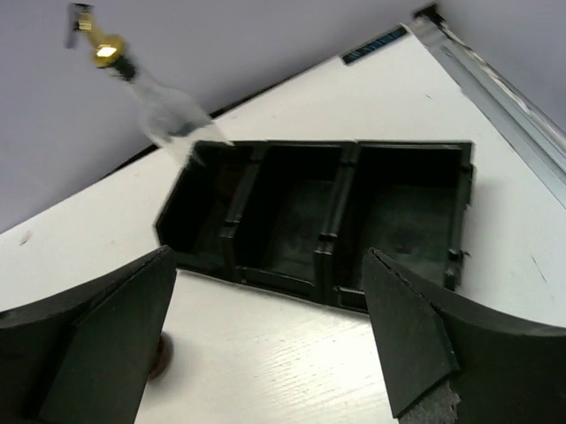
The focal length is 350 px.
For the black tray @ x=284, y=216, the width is 18.3 centimetres.
